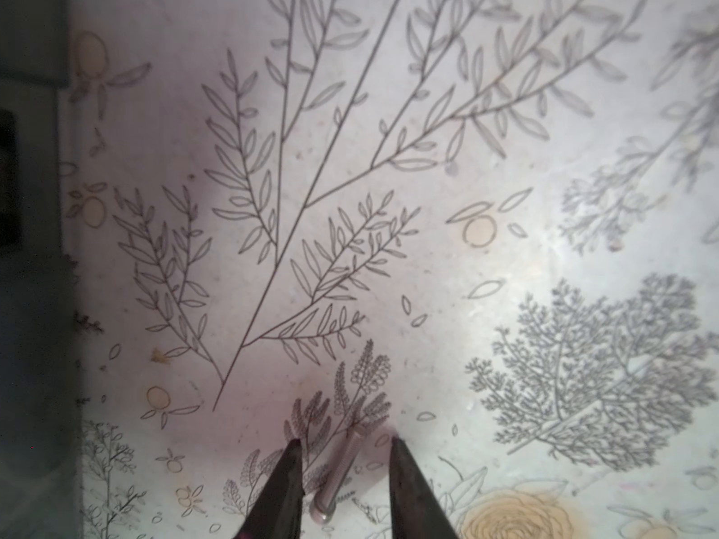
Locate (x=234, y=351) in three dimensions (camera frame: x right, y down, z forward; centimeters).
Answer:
(-3.6, 2.2, 8.5)

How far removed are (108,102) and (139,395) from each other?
78mm

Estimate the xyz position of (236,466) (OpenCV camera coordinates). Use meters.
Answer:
(-0.042, 0.062, 0.098)

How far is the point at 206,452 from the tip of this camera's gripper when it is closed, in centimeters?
4.9

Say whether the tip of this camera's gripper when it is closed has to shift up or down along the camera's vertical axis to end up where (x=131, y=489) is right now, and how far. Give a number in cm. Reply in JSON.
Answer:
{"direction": "down", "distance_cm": 2.2}

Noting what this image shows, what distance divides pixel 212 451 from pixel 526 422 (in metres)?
0.098

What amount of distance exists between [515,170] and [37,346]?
12.3cm

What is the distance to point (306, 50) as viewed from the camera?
2.49 inches

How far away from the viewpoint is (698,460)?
0.282 ft

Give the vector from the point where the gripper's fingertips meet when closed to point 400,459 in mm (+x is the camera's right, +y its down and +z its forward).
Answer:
(14, -4, -11)

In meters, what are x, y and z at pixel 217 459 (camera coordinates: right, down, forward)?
(-0.048, 0.060, 0.098)

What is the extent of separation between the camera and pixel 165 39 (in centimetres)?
6.4

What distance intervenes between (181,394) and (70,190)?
0.060m

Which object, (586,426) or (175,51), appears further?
(586,426)

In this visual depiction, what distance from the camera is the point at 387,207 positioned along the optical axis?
0.071 metres

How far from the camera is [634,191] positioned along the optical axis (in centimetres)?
6.7

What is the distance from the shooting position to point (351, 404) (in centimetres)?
8.8

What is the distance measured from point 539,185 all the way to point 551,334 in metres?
0.036

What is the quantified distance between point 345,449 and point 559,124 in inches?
3.79

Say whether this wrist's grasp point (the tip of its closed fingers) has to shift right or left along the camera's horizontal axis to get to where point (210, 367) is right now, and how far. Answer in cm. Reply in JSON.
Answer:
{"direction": "left", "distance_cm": 4.2}

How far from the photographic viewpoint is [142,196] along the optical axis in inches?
2.92

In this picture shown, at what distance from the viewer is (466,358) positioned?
0.267ft

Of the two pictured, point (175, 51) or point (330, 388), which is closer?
point (175, 51)

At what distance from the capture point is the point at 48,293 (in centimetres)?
7.5
